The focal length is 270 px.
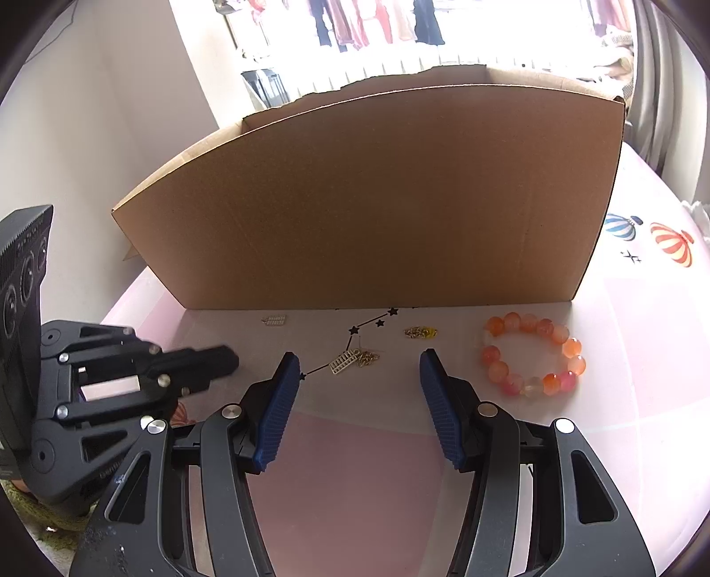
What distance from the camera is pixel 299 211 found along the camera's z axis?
0.12m

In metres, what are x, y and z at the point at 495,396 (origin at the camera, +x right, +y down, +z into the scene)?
(0.065, 0.049, 0.116)

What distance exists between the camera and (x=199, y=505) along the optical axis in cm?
9.9

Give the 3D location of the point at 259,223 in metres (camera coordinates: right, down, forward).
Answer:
(-0.054, -0.038, 0.134)

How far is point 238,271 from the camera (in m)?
0.17

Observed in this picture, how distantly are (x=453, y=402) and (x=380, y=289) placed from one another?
8.7 cm

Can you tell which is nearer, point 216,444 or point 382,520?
point 216,444

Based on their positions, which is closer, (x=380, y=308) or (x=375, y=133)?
(x=375, y=133)

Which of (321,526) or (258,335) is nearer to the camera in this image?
(321,526)

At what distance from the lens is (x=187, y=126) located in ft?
2.71

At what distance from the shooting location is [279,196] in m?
0.12

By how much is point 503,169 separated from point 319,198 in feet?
0.26

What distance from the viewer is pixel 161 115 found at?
29.76 inches

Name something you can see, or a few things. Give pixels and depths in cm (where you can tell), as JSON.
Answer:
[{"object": "pale earring", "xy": [274, 320], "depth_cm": 18.8}, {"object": "tall cardboard box", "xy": [377, 199], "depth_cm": 11.3}, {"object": "chain", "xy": [364, 358]}, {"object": "table", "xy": [355, 465]}, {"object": "orange bead bracelet", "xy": [532, 360]}]

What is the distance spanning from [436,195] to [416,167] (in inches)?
0.59

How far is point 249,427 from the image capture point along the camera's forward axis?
0.07m

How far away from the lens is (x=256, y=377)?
0.16 metres

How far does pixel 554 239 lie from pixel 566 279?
3.4 centimetres
